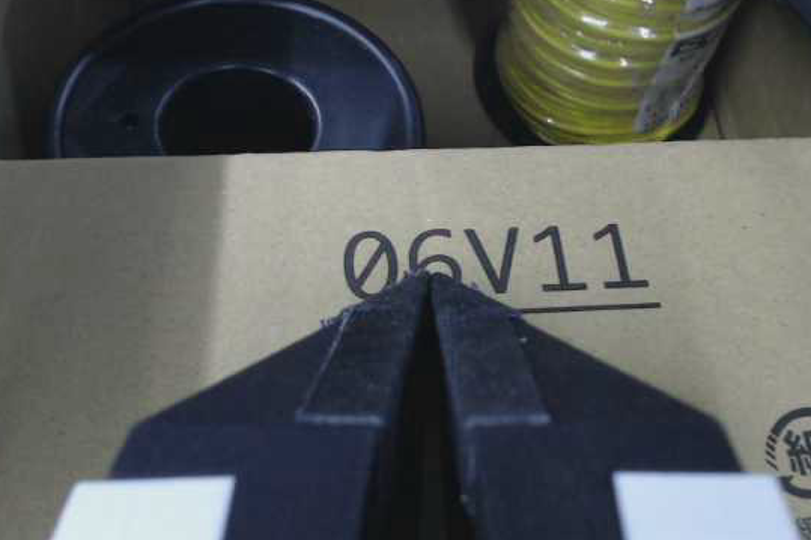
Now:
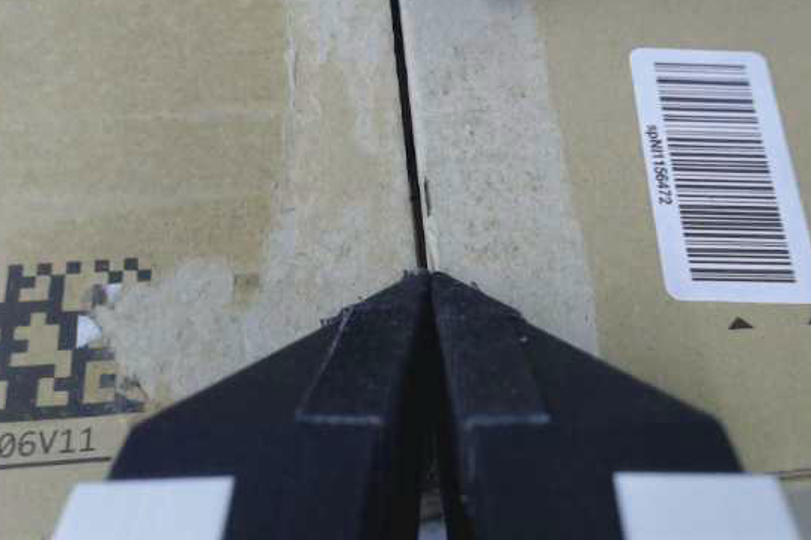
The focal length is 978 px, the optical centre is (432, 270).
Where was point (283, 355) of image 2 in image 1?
on the gripper
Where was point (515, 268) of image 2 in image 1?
hidden
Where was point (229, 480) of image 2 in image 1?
on the gripper
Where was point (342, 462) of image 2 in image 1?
on the gripper
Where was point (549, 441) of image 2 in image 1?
on the gripper
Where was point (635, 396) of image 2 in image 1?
on the gripper
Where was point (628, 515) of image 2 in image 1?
on the gripper
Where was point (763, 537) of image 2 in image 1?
on the gripper
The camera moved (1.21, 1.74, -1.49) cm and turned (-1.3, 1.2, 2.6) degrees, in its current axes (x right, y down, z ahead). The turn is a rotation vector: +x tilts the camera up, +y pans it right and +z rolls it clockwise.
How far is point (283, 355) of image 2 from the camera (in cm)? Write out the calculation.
In image 1: it moves with the camera, so can't triangulate
Estimated depth ≈ 11.8 cm
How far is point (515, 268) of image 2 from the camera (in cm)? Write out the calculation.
In image 1: hidden, so can't triangulate
Estimated depth ≈ 17.2 cm
